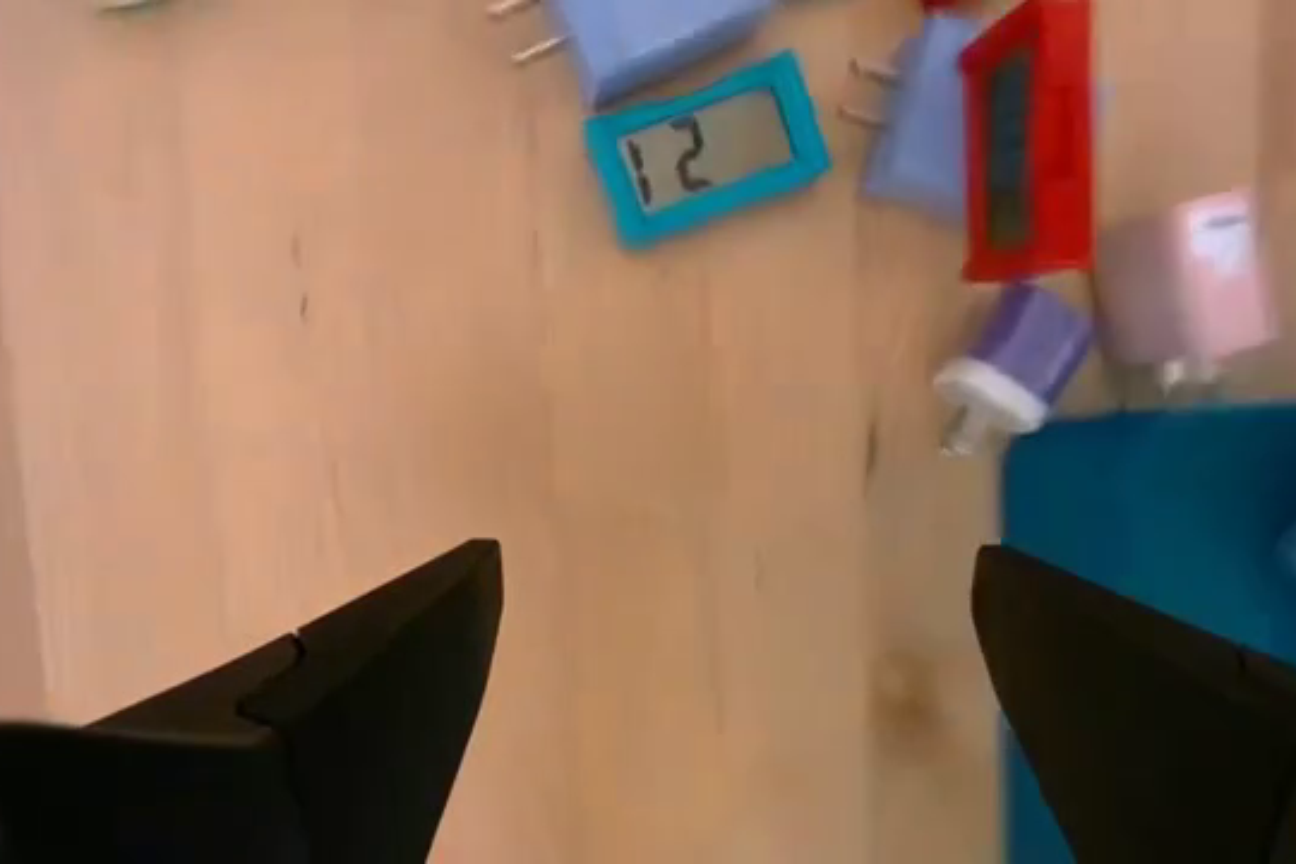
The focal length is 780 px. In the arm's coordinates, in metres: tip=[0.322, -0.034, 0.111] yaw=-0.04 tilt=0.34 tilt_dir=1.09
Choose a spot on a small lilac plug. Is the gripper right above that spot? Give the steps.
Small lilac plug: at (1011, 385)
Where the gripper would land: (637, 488)
Error right in the image ≈ 0.103 m
Error up in the image ≈ 0.029 m
Image right, in the arm's axes = (cos(yaw), sin(yaw)) = (cos(-0.04), sin(-0.04)) = (0.999, -0.040)
Image up, in the arm's axes = (-sin(yaw), cos(yaw)) = (0.040, 0.999)
Move = error right × image right + error up × image up = 0.103 × (0.999, -0.040) + 0.029 × (0.040, 0.999) = (0.104, 0.025) m
Goal = tip + move = (0.322, -0.034) + (0.104, 0.025) = (0.426, -0.009) m
Length of the move = √(0.104² + 0.025²) = 0.107 m
Lined up (within 0.02 m)? 0.107 ≥ 0.02, so no
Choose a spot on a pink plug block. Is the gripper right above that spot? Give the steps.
Pink plug block: at (1186, 272)
Where the gripper would land: (637, 488)
Error right in the image ≈ 0.148 m
Error up in the image ≈ 0.060 m
Image right, in the arm's axes = (cos(yaw), sin(yaw)) = (cos(-0.04), sin(-0.04)) = (0.999, -0.040)
Image up, in the arm's axes = (-sin(yaw), cos(yaw)) = (0.040, 0.999)
Move = error right × image right + error up × image up = 0.148 × (0.999, -0.040) + 0.060 × (0.040, 0.999) = (0.150, 0.054) m
Goal = tip + move = (0.322, -0.034) + (0.150, 0.054) = (0.472, 0.020) m
Length of the move = √(0.150² + 0.054²) = 0.159 m
Lined up (within 0.02 m)? 0.159 ≥ 0.02, so no
